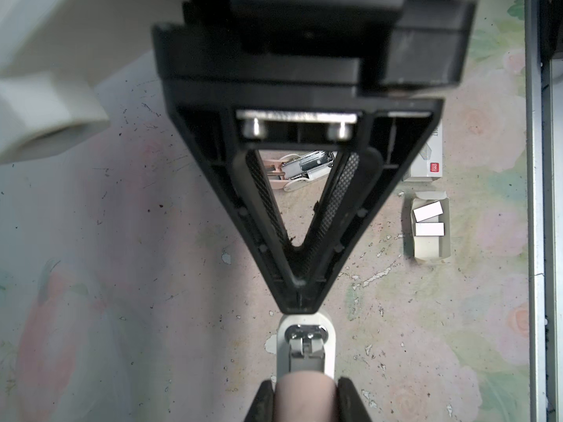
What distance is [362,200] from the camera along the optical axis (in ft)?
0.244

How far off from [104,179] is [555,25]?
49.9 cm

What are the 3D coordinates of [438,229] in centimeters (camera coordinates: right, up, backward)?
(15.5, -1.8, -24.8)

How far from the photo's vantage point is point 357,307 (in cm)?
25.7

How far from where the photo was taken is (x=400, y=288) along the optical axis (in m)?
0.252

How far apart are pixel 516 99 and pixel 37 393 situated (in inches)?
23.80

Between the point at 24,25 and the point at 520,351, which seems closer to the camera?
the point at 24,25

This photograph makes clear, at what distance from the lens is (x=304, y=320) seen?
0.103 meters

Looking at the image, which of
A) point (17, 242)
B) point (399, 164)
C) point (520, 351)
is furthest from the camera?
point (17, 242)

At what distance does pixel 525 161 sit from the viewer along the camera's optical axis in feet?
0.812

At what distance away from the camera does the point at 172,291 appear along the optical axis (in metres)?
0.300

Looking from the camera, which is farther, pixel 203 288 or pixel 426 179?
pixel 203 288

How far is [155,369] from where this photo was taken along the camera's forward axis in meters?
0.290

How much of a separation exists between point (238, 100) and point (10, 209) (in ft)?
1.433

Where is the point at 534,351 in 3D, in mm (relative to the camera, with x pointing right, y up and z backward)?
(240, -124, -221)

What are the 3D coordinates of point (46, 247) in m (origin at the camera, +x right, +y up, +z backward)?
(-0.278, -0.041, -0.339)

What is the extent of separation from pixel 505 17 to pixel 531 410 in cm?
36.4

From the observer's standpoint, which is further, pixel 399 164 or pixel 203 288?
pixel 203 288

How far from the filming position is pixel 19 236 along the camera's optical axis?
1.145ft

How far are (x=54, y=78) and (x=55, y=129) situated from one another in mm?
13

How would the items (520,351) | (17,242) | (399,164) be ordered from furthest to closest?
(17,242) → (520,351) → (399,164)

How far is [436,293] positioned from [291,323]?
0.696 feet

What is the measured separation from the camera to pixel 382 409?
0.238 meters
